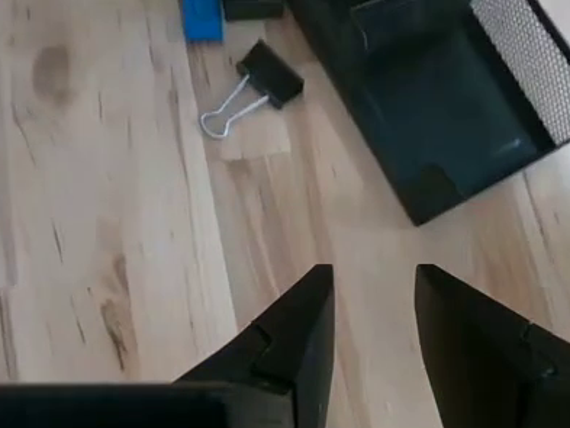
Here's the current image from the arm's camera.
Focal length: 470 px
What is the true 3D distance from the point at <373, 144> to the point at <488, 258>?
8.8cm
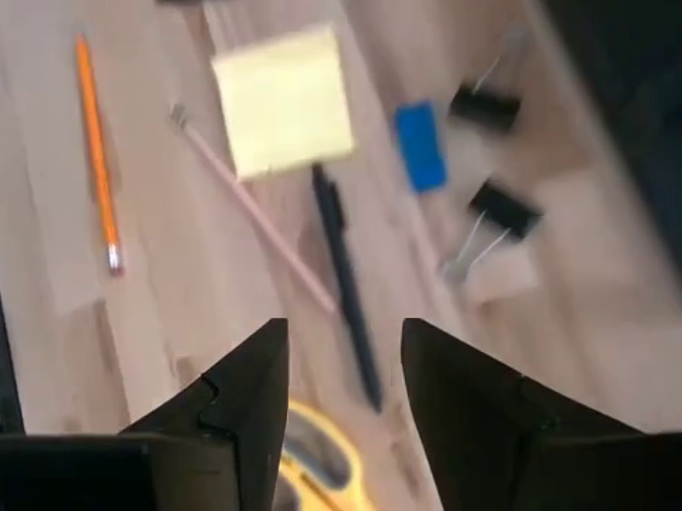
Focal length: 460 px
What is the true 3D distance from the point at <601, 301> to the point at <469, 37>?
15.7cm
